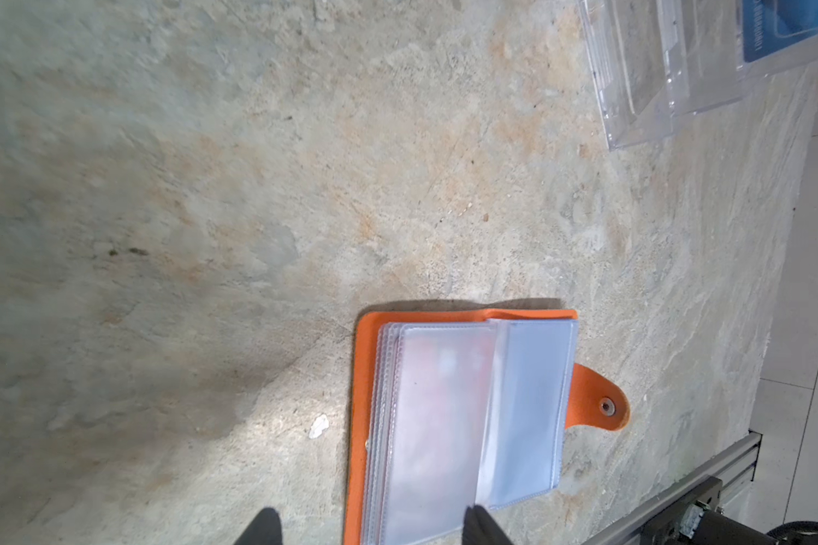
How far must I push the gripper forward so the fingertips line up with the orange card holder near column 432, row 421 in mm? Digits only.
Answer:
60
For alignment with the orange card holder near column 432, row 421, what lateral step should the arm take in mm? Digits only. Positive means right.
Answer:
+28
